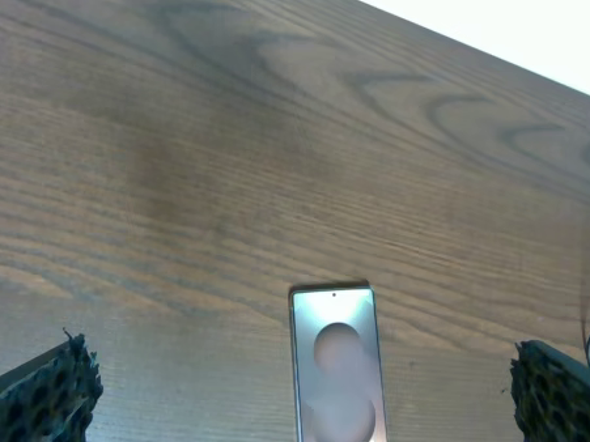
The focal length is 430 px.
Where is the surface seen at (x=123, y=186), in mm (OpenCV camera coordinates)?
(-134, -27, 331)

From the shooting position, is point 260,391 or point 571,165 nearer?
point 260,391

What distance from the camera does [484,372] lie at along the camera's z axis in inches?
16.19

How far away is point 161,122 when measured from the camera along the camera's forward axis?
0.35 m

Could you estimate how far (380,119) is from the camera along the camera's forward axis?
1.414ft

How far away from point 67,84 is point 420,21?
14.58 inches

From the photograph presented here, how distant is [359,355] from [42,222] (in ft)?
0.88

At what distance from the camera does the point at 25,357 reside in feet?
0.94

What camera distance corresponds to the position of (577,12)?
0.44 metres

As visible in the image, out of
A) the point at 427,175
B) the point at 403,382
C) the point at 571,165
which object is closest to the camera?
the point at 403,382

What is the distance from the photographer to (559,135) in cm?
52.4

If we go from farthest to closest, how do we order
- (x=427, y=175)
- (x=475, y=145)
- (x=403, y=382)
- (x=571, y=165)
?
(x=571, y=165)
(x=475, y=145)
(x=427, y=175)
(x=403, y=382)

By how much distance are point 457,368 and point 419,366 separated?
43 millimetres

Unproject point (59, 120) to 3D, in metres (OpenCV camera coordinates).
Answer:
(-0.181, -0.077, 0.325)

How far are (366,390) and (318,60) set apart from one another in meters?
0.31

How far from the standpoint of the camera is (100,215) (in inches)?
12.66

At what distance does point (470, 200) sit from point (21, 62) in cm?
42.9

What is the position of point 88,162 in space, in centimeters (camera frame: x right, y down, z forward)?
(-15.9, -4.5, 32.6)

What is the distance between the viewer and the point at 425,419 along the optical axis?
1.245ft

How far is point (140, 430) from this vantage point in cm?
30.1

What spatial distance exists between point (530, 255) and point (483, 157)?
0.12 meters

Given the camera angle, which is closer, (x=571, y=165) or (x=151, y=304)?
(x=151, y=304)

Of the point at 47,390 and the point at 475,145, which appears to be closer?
the point at 47,390
